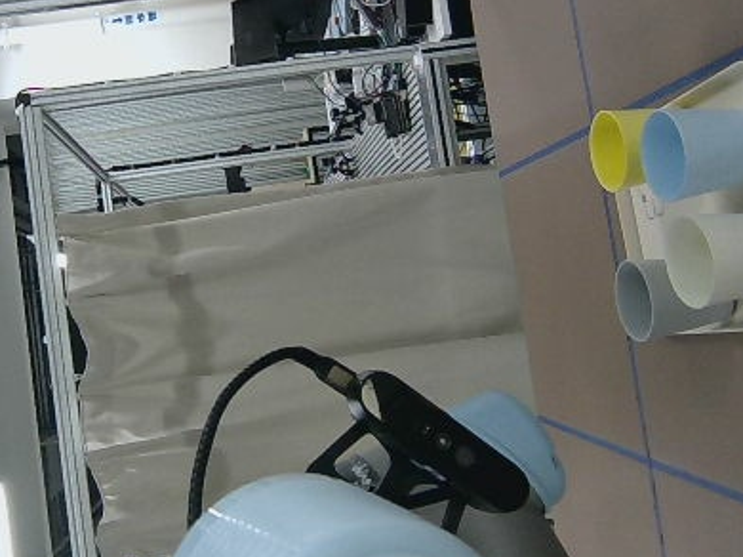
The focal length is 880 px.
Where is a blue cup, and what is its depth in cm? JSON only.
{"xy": [698, 149], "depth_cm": 68.8}
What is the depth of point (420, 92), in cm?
208.7
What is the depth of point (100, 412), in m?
1.956
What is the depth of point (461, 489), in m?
0.406
